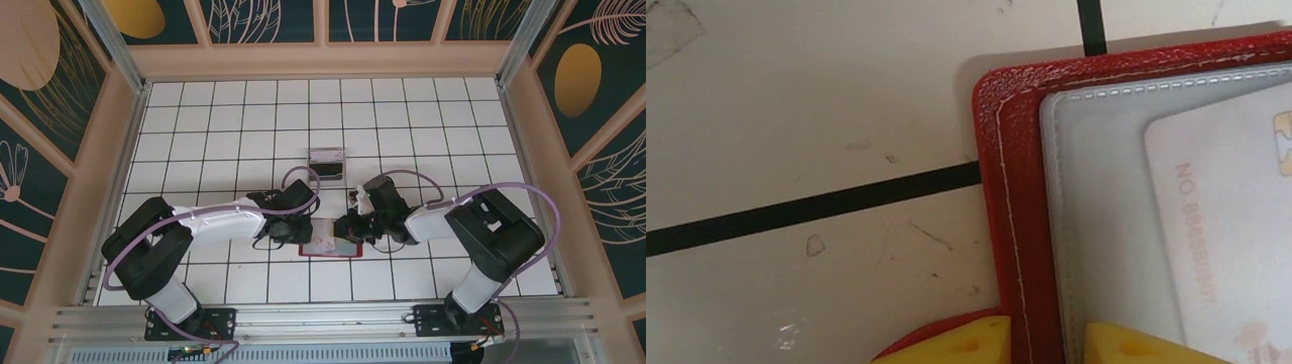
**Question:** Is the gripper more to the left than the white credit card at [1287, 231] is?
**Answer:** yes

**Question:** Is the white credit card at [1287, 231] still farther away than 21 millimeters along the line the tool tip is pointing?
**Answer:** no

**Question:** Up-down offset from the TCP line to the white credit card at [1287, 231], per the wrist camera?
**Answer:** up 18 millimeters

